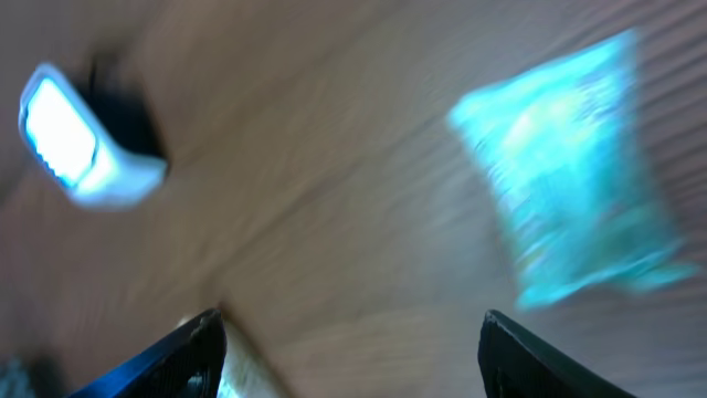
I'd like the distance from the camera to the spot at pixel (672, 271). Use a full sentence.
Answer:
Measured from the camera, the spot at pixel (672, 271) is 7.5 inches away.
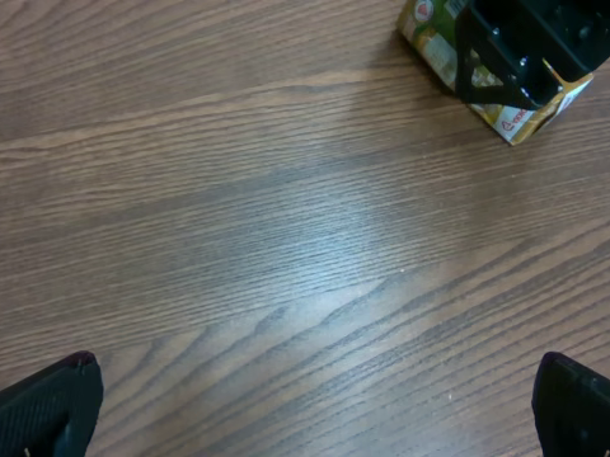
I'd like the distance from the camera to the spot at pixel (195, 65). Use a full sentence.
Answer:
Measured from the camera, the spot at pixel (195, 65) is 12.4 inches away.
